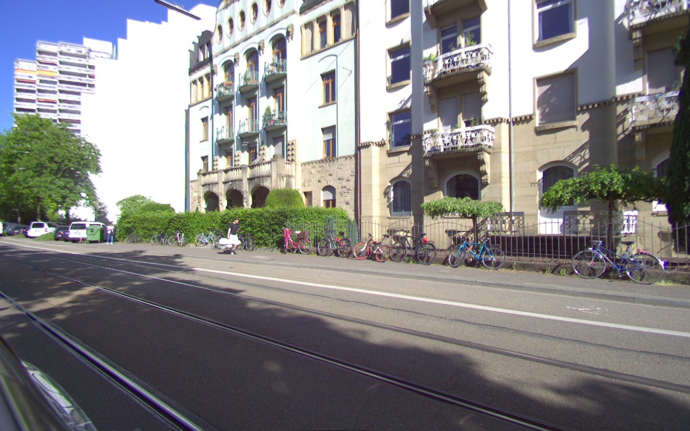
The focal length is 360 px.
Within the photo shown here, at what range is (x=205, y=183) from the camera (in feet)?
92.0

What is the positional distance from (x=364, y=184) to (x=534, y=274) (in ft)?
39.9

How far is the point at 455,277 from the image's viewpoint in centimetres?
923

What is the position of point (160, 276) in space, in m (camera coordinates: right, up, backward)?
(-5.09, -1.73, -10.21)

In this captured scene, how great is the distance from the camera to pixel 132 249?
74.3 ft

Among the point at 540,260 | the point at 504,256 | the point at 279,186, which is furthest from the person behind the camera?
the point at 279,186

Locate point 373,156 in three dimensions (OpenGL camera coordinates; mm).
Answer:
(1944, 3183, -20263)

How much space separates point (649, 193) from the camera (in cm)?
971

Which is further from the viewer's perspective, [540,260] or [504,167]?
[504,167]

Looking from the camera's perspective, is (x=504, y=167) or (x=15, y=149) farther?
(x=15, y=149)

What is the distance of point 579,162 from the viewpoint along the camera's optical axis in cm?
1422

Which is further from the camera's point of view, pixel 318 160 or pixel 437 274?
pixel 318 160

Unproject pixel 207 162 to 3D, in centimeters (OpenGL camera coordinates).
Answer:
(-1163, 443, -3163)

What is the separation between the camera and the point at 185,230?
21.9 meters

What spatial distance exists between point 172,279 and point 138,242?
770 inches

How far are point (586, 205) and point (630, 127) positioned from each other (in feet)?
10.0

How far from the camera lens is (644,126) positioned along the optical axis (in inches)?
472

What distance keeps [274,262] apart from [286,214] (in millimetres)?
3453

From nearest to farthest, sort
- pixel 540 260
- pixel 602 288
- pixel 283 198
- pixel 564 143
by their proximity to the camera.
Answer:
pixel 602 288
pixel 540 260
pixel 564 143
pixel 283 198

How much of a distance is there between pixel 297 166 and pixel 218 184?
697 centimetres

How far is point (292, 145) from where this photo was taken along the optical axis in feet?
78.5

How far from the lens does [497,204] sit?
13.0 m

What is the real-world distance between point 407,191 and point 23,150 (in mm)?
51139
